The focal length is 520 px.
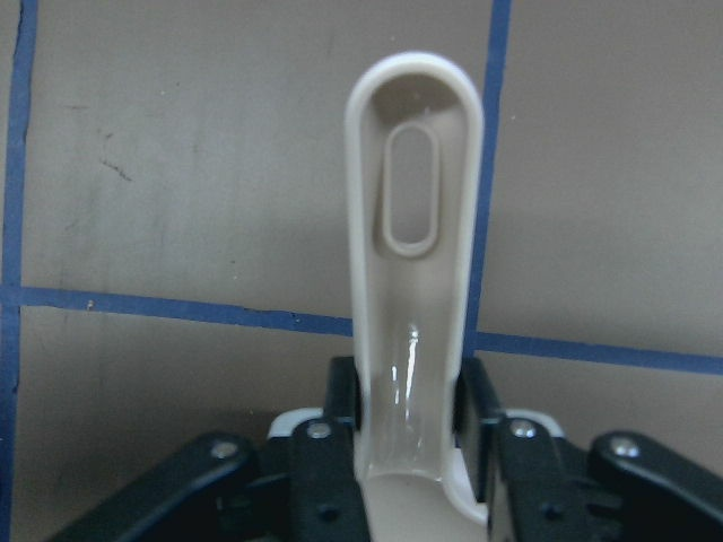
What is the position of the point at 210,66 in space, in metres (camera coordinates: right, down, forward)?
(-0.079, -0.104, 0.266)

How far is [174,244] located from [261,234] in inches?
1.75

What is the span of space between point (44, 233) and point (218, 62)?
0.407ft

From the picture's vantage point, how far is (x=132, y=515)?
8.3 centimetres

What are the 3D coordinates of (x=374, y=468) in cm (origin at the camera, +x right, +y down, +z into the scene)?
(0.3, 6.5, 17.1)

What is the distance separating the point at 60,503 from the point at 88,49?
0.234 m

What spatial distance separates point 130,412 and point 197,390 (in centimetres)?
3.6

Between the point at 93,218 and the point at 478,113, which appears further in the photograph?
the point at 93,218

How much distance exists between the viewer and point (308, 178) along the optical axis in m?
0.266

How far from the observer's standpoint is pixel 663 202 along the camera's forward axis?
270 mm

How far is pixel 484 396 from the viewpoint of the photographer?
12.8 centimetres

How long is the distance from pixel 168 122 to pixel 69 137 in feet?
0.167

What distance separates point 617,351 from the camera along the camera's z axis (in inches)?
10.63

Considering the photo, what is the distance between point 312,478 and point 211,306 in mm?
192

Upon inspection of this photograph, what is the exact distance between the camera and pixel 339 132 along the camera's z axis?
0.267m

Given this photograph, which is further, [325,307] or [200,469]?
[325,307]

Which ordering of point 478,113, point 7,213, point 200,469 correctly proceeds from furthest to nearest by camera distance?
point 7,213 > point 478,113 > point 200,469

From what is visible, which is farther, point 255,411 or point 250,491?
point 255,411

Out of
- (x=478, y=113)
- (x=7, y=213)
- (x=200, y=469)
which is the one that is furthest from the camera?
(x=7, y=213)

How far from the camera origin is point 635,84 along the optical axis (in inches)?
10.62

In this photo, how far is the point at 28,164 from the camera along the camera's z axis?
0.264 metres

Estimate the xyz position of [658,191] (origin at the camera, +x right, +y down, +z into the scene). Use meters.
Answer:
(0.151, -0.040, 0.270)

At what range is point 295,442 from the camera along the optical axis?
0.103 meters
